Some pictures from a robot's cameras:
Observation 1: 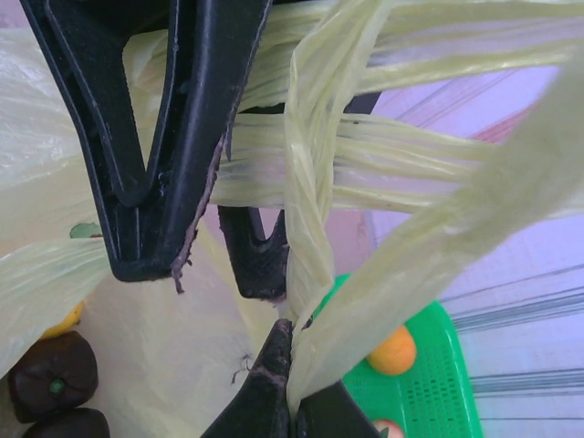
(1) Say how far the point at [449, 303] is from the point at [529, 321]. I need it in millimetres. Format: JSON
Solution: {"result_mm": 108}
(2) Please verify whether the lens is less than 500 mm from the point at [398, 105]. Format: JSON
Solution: {"result": false}
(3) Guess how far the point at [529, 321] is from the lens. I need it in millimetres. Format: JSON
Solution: {"result_mm": 466}
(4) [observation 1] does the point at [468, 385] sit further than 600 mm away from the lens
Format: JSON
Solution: {"result": false}
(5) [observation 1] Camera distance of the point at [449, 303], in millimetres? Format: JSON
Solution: {"result_mm": 551}
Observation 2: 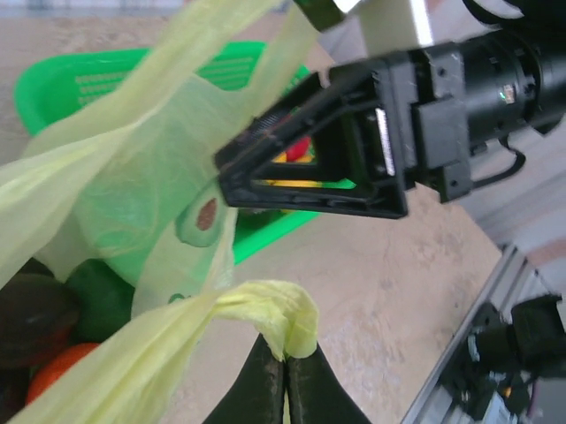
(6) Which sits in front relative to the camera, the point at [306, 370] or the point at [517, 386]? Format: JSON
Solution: {"result": "point at [306, 370]"}
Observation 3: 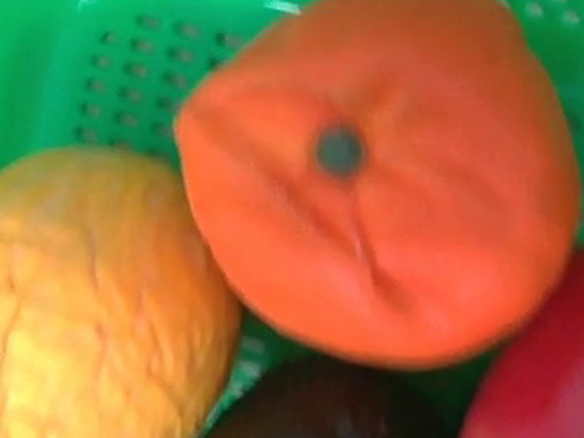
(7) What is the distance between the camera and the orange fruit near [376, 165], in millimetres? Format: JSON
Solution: {"result_mm": 118}
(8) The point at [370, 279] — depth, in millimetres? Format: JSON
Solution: {"result_mm": 122}
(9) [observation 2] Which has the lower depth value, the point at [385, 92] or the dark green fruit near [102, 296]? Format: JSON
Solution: {"result": "point at [385, 92]"}
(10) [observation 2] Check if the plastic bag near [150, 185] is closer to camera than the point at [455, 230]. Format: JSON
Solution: {"result": true}
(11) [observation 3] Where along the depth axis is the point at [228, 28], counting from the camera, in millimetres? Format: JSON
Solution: {"result_mm": 190}
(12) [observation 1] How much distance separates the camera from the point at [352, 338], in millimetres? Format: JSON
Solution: {"result_mm": 76}
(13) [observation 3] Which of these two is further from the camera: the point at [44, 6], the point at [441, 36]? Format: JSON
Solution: {"result": "point at [44, 6]"}
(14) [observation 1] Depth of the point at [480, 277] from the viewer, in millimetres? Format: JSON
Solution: {"result_mm": 525}
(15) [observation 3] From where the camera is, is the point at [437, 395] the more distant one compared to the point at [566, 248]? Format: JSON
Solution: {"result": true}
